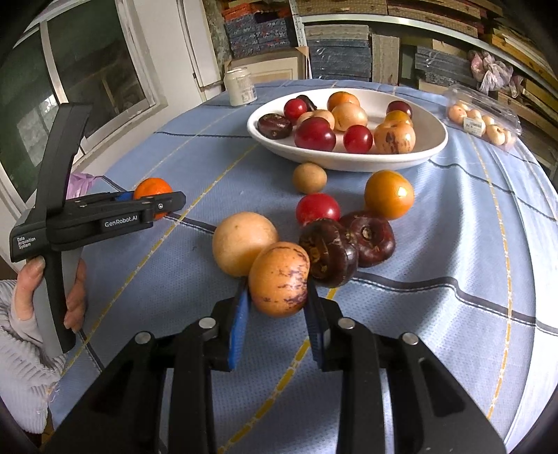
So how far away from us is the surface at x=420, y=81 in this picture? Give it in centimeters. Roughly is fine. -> Roughly 76 cm.
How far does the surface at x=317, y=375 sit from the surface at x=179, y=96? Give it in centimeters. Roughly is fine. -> Close to 157 cm.
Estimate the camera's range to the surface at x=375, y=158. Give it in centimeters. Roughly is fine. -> Roughly 15 cm.
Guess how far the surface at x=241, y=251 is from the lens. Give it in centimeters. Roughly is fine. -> About 13 cm from the camera.
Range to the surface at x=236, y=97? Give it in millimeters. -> I'd estimate 407 mm.
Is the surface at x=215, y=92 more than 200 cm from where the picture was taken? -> nope
